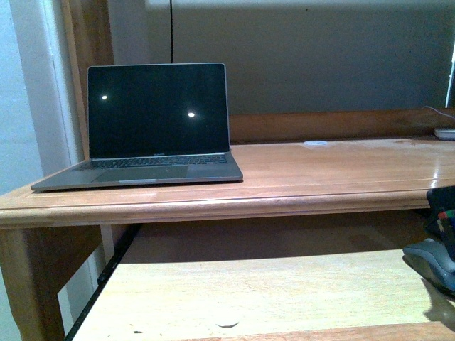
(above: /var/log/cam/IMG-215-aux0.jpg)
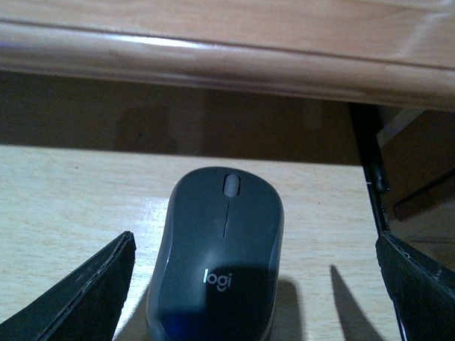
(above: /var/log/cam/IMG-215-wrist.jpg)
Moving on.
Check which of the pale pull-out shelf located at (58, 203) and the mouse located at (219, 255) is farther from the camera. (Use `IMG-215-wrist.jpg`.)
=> the pale pull-out shelf
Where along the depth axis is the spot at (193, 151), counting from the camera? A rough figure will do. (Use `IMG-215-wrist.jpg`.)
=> 18 cm
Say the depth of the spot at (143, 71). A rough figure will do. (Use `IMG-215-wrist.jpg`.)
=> 11 cm
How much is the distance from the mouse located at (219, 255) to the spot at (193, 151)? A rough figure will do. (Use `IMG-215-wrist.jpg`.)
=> 8 cm
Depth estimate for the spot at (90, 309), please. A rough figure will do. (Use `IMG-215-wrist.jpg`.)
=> 7 cm
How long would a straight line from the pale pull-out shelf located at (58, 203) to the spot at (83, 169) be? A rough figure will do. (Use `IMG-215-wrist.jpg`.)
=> 2 cm
